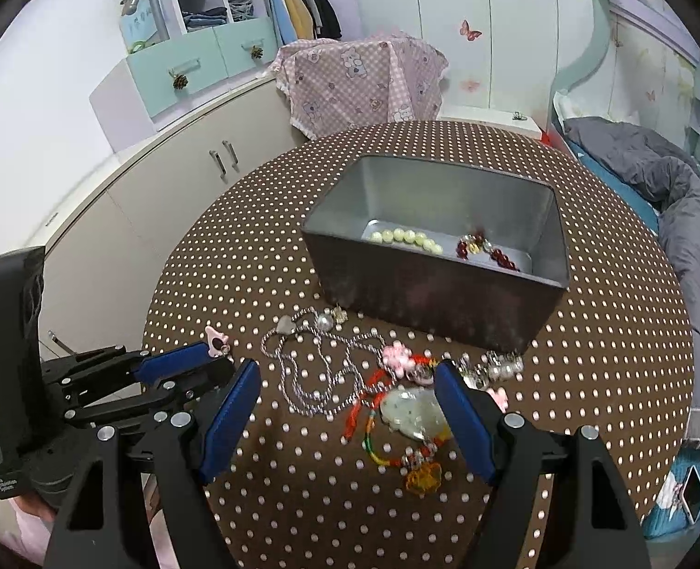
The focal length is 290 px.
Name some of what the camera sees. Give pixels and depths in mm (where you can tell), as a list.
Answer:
- grey metal box (439, 292): 140 mm
- phone (691, 489)
- pale bead bracelet (404, 237)
- jade pendant (411, 409): 137 mm

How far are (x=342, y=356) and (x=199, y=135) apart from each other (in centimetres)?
82.9

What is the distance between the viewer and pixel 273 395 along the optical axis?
0.531 ft

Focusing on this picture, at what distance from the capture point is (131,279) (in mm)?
573

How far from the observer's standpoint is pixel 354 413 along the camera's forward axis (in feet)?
0.47

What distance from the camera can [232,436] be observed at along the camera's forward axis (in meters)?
0.08

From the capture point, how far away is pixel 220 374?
0.16 m

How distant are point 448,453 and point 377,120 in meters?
1.10

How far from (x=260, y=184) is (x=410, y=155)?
19.3cm

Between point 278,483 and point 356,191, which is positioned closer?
point 278,483

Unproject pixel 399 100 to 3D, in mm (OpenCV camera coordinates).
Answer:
(174, -650, 847)

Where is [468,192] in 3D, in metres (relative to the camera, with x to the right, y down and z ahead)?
(0.085, -0.066, 0.185)

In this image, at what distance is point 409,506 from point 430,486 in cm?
1.7

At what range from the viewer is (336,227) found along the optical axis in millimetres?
190

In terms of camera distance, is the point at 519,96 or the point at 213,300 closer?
the point at 213,300

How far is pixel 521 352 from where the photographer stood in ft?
0.48

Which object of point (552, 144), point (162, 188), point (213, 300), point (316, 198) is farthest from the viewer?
point (552, 144)

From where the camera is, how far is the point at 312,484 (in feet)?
0.41
